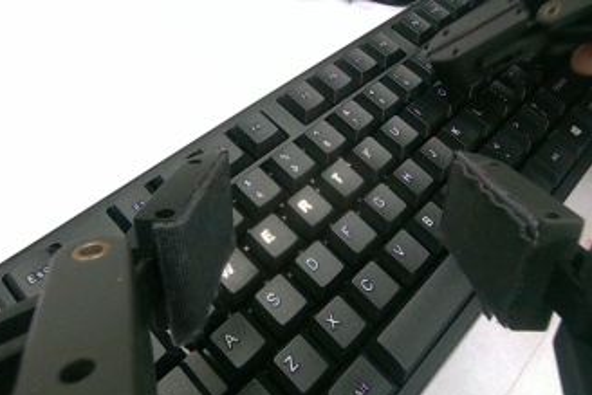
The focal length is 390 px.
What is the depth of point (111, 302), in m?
0.06
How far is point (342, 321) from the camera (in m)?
0.13
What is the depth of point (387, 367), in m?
0.13
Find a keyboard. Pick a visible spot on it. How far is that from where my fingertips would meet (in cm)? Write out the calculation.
Where the fingertips would meet: pixel (329, 199), depth ≈ 10.8 cm
Keyboard: pixel (347, 311), depth ≈ 13.4 cm
Forward = object depth − fingertip depth = 13.4 − 10.8 = 2.6 cm
Right of the fingertips ≈ 0.7 cm
Down from the fingertips ≈ 3.7 cm
Distance = √(forward² + right² + down²) = √(2.6² + 0.7² + 3.7²) = 4.6 cm
